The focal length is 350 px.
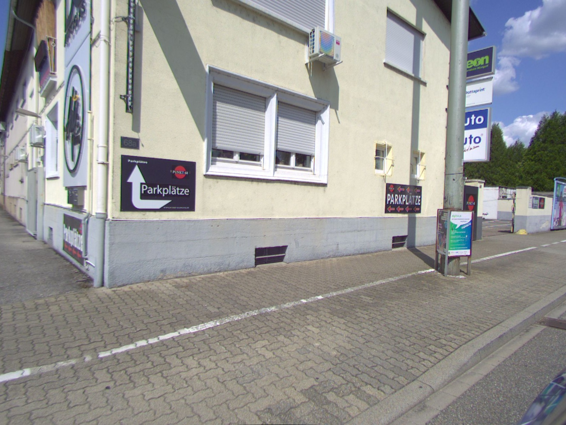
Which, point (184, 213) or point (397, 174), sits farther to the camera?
point (397, 174)

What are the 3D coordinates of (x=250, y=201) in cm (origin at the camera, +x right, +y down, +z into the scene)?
(-61, -20, 671)

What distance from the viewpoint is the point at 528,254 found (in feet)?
33.8

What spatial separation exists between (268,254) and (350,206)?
8.78 feet

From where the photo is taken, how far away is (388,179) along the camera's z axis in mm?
9720

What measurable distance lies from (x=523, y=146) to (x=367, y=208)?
62.7 meters

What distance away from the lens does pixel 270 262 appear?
7191 millimetres

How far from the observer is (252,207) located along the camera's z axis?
266 inches

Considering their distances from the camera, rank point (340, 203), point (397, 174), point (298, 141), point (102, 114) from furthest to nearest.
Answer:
point (397, 174), point (340, 203), point (298, 141), point (102, 114)

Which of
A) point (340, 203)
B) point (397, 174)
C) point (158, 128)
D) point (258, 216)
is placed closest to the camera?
point (158, 128)

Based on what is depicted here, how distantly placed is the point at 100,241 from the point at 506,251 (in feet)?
35.5

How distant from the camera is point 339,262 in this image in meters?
7.73

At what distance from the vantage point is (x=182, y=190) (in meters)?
5.70

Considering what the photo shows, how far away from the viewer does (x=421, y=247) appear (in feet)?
34.9

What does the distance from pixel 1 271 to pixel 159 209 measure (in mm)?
3290

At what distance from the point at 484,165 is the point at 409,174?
59905 mm

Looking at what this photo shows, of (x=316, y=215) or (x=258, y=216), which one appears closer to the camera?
(x=258, y=216)

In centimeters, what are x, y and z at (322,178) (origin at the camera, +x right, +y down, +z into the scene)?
(90, -75, 801)

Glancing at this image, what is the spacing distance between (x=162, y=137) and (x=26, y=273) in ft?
10.9

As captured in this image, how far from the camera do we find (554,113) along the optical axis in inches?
1789

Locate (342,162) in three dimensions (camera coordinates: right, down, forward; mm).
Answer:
(1439, -1152, 8402)

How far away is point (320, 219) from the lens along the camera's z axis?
7.92 m

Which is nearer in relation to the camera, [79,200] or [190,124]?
[190,124]
